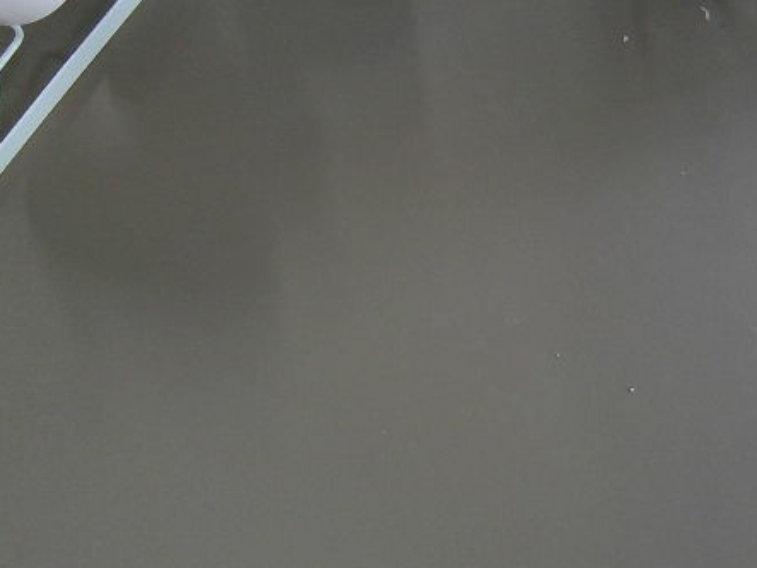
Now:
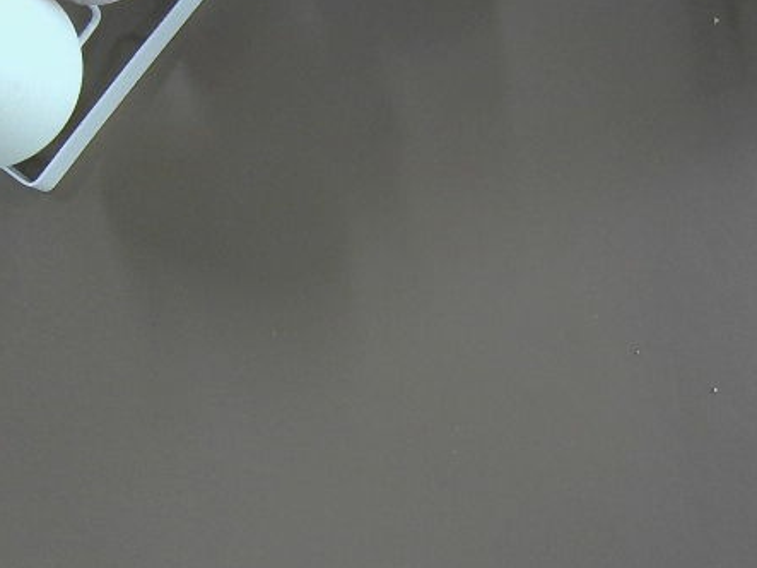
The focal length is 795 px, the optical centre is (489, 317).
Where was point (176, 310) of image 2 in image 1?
[103, 324]
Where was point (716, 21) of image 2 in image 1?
[626, 40]
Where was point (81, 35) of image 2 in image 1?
[1, 55]
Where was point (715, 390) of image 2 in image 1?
[632, 391]
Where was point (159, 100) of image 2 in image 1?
[84, 117]
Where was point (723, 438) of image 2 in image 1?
[641, 437]
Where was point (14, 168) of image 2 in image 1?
out of view
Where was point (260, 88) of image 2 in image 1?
[185, 104]
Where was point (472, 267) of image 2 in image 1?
[396, 277]
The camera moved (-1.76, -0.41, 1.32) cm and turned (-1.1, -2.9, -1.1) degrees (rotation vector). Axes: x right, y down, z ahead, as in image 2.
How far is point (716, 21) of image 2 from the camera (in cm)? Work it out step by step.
Match in image 1: (626, 40)
Lens distortion: small
Corrected for the turn = (626, 40) rotated by (1.1, 2.9, 1.1) degrees = (674, 23)
Disparity in x = 674 - 716 = -42 px
Pixels from centre = 674 - 489 = 185 px
Depth = (focal length * move right - pixels from centre * move ahead) / disparity = (795 * (-1.76) - 185 * 1.32) / (-42) = (-1399.2 - 244.2) / (-42) = -1643.4 / (-42) = 39.1 cm
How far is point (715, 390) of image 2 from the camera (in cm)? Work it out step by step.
Match in image 1: (632, 391)
Lens distortion: small
Corrected for the turn = (632, 391) rotated by (1.1, 2.9, 1.1) degrees = (672, 379)
Disparity in x = 672 - 715 = -43 px
Pixels from centre = 672 - 489 = 183 px
Depth = (focal length * move right - pixels from centre * move ahead) / disparity = (795 * (-1.76) - 183 * 1.32) / (-43) = (-1399.2 - 241.56) / (-43) = -1640.76 / (-43) = 38.2 cm
